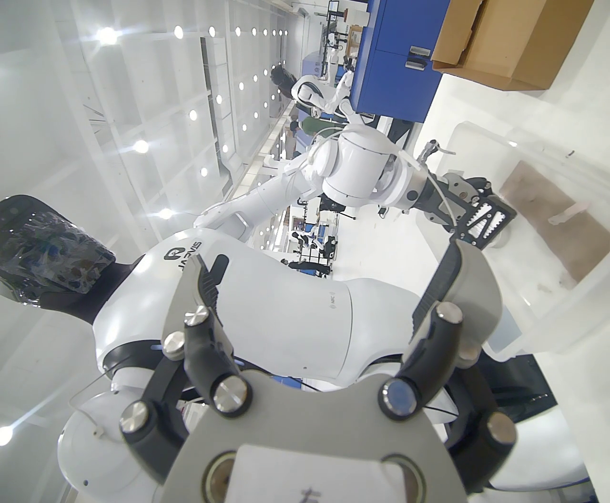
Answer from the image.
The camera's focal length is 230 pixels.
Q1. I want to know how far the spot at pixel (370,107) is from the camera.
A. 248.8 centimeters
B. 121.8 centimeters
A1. B.

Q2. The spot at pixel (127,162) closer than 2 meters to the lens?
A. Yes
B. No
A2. B.

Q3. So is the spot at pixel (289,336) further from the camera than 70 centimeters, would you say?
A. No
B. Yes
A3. A.

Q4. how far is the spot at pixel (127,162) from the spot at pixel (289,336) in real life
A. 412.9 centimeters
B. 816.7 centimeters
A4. A.

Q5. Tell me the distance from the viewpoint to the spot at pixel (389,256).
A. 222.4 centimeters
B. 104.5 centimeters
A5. A.

